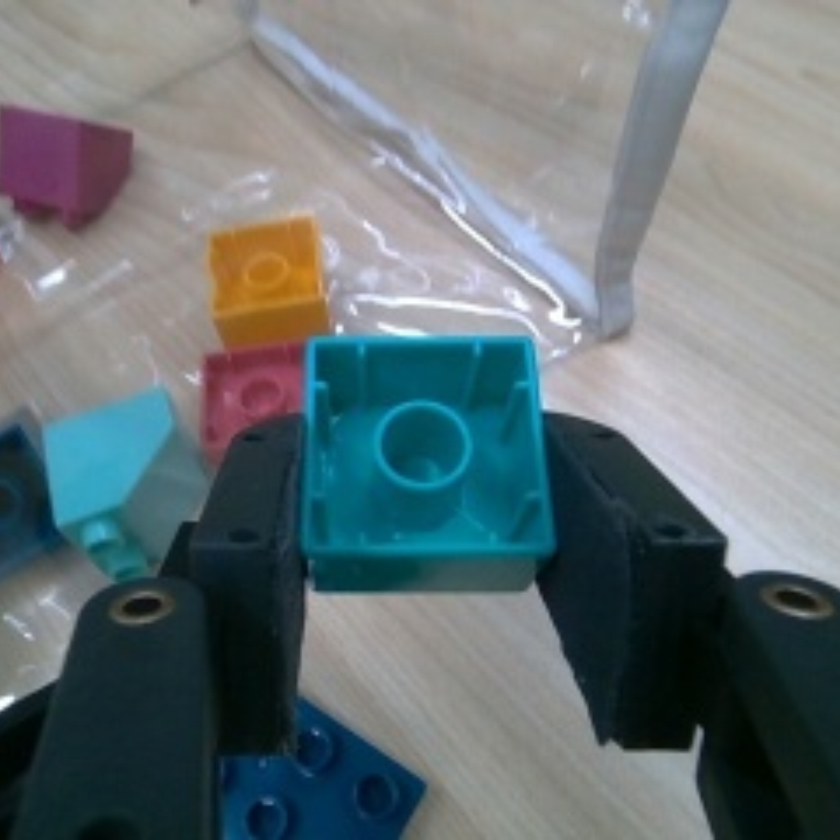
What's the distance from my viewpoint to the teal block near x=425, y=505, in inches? 3.7 in
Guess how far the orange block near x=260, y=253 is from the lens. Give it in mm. 225 mm
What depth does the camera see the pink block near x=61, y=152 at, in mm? 245 mm
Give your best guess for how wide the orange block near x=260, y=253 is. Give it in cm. 3.0 cm
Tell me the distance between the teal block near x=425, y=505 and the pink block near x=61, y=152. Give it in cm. 20.7 cm
